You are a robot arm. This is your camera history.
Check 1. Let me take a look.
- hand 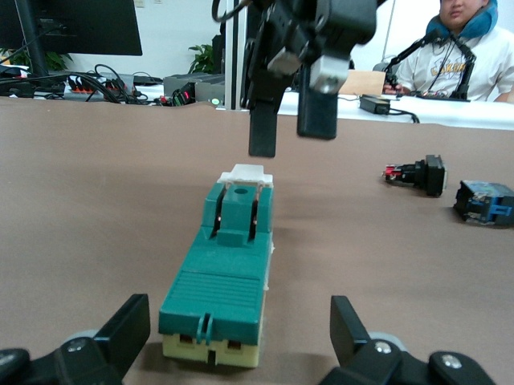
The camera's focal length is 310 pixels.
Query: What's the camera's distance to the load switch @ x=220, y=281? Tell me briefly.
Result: I'd say 0.148 m.
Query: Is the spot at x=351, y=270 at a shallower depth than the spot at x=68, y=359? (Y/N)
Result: N
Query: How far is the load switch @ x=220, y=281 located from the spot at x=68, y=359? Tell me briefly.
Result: I get 0.066 m.
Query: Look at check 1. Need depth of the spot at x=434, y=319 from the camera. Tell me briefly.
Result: 0.173 m from the camera.
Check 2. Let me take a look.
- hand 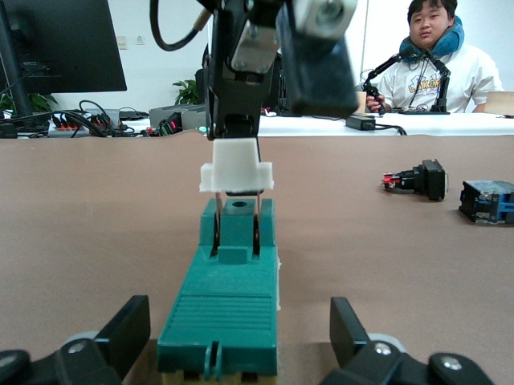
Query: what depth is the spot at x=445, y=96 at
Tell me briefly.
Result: Its depth is about 1.422 m.
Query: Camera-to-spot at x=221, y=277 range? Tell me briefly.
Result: The camera is 0.144 m from the spot at x=221, y=277.
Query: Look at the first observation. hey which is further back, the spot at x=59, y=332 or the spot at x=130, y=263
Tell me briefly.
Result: My answer is the spot at x=130, y=263.
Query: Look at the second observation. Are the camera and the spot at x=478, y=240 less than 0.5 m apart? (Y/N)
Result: Y
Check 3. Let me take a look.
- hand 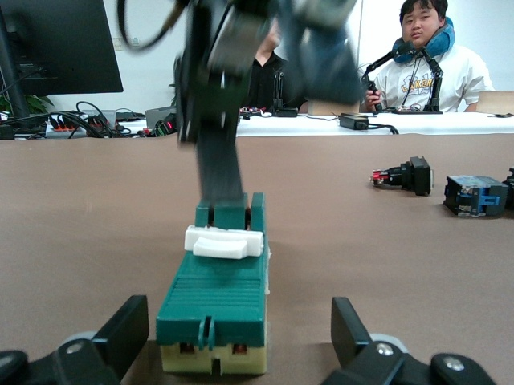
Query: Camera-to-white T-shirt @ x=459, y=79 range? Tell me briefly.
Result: Depth: 1.454 m.
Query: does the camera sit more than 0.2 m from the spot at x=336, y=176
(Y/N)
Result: Y
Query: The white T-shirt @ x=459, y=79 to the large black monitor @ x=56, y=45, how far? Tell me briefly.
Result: Roughly 1.640 m in a straight line.
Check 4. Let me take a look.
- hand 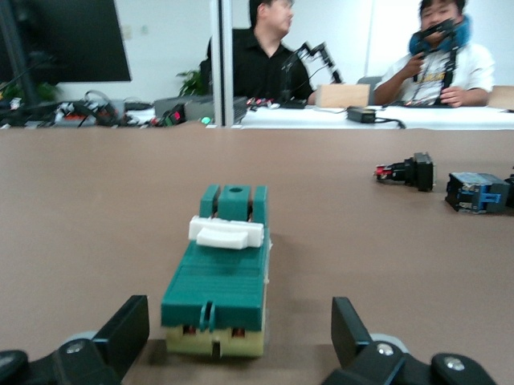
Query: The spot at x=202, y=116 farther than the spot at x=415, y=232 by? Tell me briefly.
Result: It's 0.581 m farther away.
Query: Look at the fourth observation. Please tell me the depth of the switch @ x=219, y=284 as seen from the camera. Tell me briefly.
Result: The camera is 0.141 m from the switch @ x=219, y=284.
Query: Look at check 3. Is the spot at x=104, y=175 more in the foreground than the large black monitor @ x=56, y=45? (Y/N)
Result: Y
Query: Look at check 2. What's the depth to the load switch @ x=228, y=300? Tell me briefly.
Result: Estimated at 0.129 m.
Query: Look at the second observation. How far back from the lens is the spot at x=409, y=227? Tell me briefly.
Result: Roughly 0.262 m from the viewpoint.
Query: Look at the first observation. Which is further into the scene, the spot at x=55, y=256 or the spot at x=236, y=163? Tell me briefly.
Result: My answer is the spot at x=236, y=163.
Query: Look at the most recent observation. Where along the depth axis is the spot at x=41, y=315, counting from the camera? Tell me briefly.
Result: Maybe 0.161 m.
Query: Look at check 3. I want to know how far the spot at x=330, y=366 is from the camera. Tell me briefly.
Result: The depth is 0.133 m.
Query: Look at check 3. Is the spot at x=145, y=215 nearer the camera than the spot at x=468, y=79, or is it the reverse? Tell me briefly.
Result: The spot at x=145, y=215 is in front.
